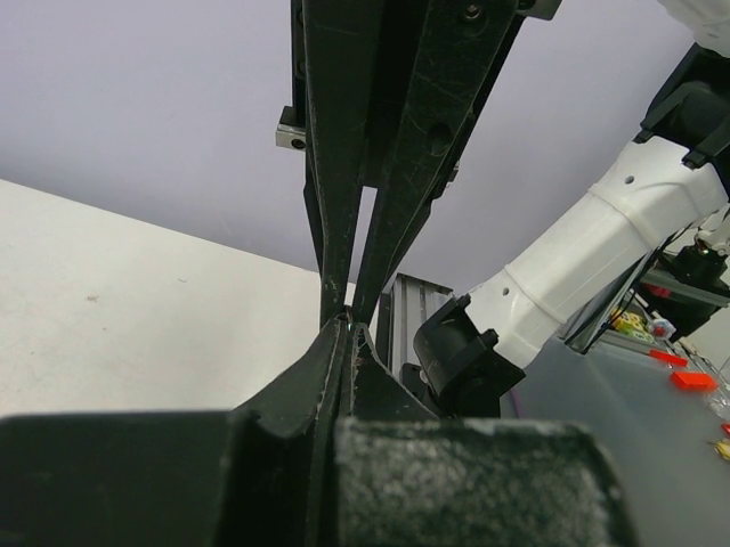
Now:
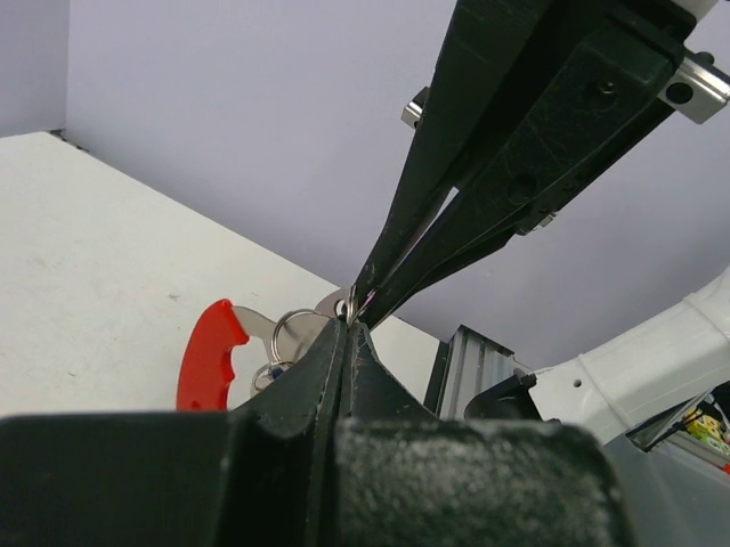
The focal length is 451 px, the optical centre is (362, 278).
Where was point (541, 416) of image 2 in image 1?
[478, 330]
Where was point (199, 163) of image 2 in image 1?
[91, 156]
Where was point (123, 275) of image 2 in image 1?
[29, 286]
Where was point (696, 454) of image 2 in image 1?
[626, 347]
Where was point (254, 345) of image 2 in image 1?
[191, 331]
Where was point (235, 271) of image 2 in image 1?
[156, 261]
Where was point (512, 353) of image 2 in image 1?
[451, 291]
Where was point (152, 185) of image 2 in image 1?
[43, 189]
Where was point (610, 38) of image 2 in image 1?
moved
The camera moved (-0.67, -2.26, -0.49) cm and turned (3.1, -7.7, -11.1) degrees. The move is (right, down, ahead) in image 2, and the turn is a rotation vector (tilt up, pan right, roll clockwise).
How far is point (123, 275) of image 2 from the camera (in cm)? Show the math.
In image 1: (29, 286)
Lens distortion: small
With the camera's turn undone = (29, 286) rotated by (-3.1, 7.7, 11.1) degrees = (117, 255)
Disparity in y = 255 - 275 = -20 px
Pixels from centre = 255 - 278 = -23 px
Depth = (focal length × move down - pixels from centre × move ahead) / disparity = (451 × (-2.26) - (-23) × (-0.49)) / (-20) = (-1019.26 - 11.27) / (-20) = -1030.53 / (-20) = 51.5 cm
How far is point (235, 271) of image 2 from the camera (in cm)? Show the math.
In image 1: (156, 261)
Lens distortion: small
With the camera's turn undone = (156, 261) rotated by (-3.1, 7.7, 11.1) degrees = (230, 254)
Disparity in y = 254 - 271 = -17 px
Pixels from centre = 254 - 278 = -24 px
Depth = (focal length × move down - pixels from centre × move ahead) / disparity = (451 × (-2.26) - (-24) × (-0.49)) / (-17) = (-1019.26 - 11.76) / (-17) = -1031.02 / (-17) = 60.6 cm
